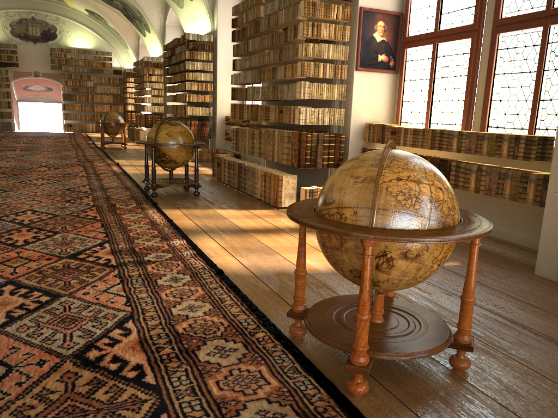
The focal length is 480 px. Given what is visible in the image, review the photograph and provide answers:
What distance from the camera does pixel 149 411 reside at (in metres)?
2.55

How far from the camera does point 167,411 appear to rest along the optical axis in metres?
2.54

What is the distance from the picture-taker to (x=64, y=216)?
688cm

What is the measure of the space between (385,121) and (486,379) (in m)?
6.19

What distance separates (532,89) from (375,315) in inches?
174

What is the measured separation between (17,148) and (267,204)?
41.9 feet

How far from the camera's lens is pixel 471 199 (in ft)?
23.3

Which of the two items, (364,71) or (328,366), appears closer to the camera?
(328,366)

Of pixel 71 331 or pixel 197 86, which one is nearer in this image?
pixel 71 331

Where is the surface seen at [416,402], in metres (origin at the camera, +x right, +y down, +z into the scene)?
(0.78, 1.05, 2.76)

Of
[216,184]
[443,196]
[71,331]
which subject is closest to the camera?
[443,196]

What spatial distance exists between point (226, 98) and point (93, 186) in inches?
269

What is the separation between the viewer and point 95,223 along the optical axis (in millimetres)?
6487

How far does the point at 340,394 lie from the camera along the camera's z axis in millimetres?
2758

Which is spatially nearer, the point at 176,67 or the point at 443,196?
the point at 443,196

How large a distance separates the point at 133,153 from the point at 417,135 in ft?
40.9

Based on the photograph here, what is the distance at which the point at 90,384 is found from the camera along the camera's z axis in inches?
109

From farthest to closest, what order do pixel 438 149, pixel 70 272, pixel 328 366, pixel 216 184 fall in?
pixel 216 184, pixel 438 149, pixel 70 272, pixel 328 366

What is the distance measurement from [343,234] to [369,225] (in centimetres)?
17

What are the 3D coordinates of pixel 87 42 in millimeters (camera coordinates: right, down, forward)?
(-11580, -10682, 29210)

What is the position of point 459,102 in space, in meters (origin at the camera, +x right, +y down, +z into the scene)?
(2.69, -1.73, 7.18)

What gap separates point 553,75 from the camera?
5805 millimetres

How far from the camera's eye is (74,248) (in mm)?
5389
